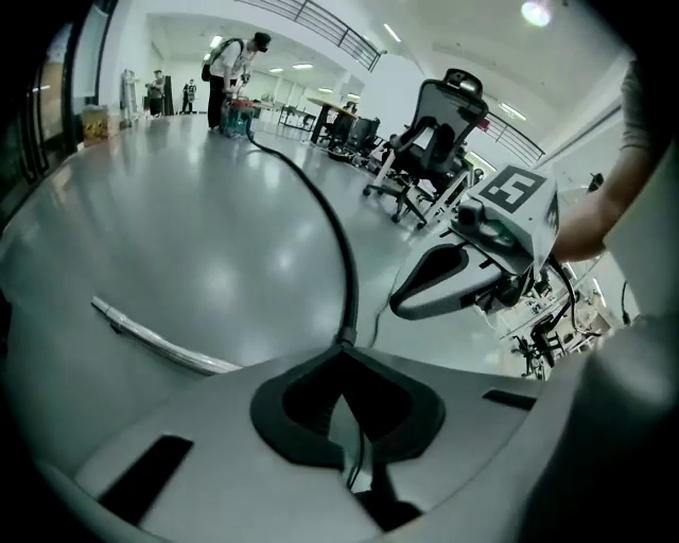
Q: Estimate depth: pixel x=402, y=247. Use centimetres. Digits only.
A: 98.9
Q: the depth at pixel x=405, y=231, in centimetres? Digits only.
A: 121.1
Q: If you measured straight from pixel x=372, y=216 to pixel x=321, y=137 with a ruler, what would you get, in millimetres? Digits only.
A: 3500
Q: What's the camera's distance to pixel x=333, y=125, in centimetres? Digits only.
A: 289.8
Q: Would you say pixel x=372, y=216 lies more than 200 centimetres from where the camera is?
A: no
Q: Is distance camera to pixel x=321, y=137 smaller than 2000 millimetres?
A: no
